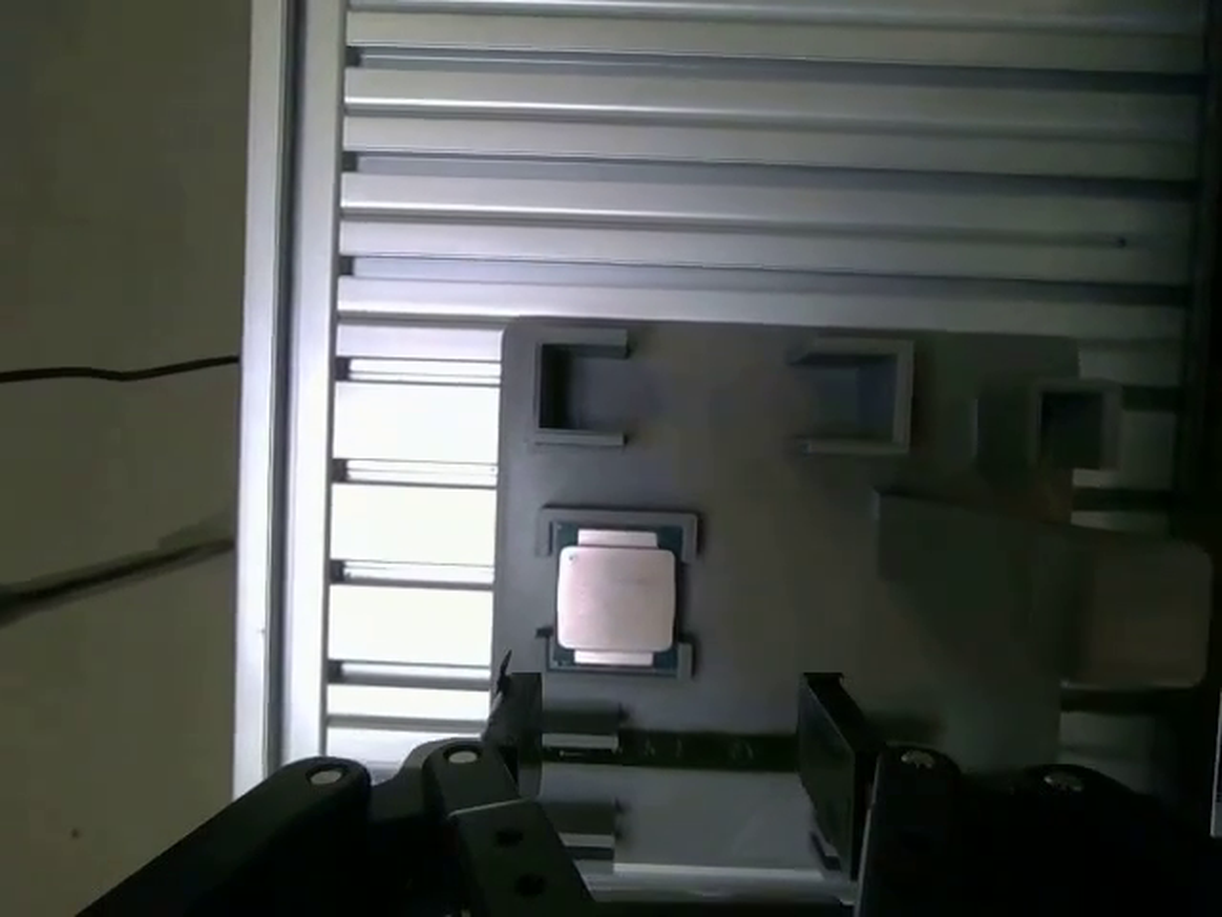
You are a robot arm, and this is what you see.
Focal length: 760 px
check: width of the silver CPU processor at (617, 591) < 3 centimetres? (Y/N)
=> N.
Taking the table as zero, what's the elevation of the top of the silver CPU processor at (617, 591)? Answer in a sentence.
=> Its top is 1.9 centimetres up.
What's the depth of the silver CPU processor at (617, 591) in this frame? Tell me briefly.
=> 27.1 centimetres.
